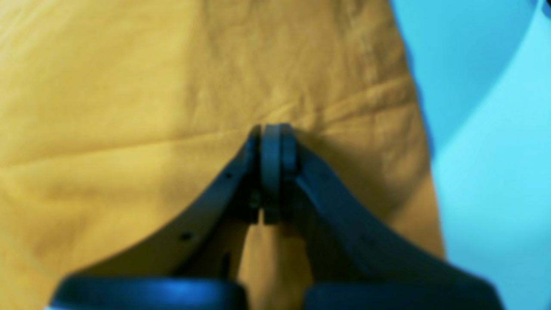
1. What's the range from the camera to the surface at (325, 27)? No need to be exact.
0.13 meters
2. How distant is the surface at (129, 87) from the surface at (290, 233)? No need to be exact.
0.12 meters
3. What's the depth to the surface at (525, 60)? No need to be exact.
0.12 meters
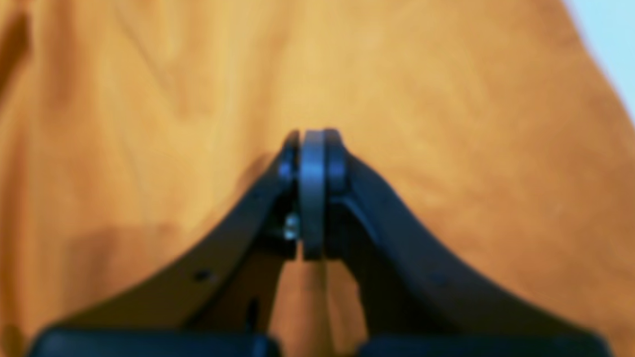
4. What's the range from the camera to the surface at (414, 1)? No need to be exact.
0.14 meters
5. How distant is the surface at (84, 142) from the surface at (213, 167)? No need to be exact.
0.07 meters
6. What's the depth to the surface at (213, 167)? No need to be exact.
0.15 meters
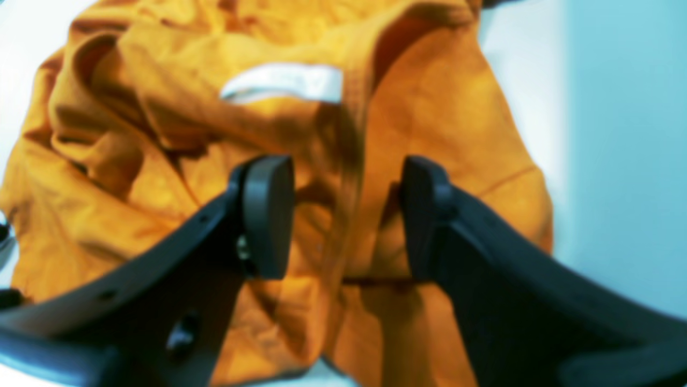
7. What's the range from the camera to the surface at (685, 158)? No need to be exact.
0.13 meters
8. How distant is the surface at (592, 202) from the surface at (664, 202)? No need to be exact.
0.03 meters
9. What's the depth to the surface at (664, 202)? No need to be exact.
0.12 meters
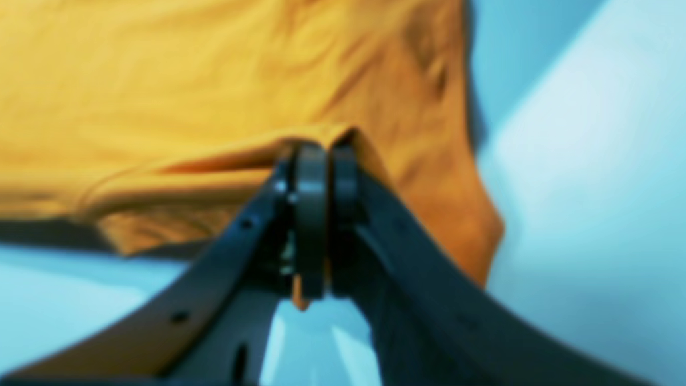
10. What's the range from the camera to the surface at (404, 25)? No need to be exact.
0.21 meters
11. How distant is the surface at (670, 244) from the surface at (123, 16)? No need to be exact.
0.39 meters
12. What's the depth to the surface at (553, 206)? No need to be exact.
0.17 meters
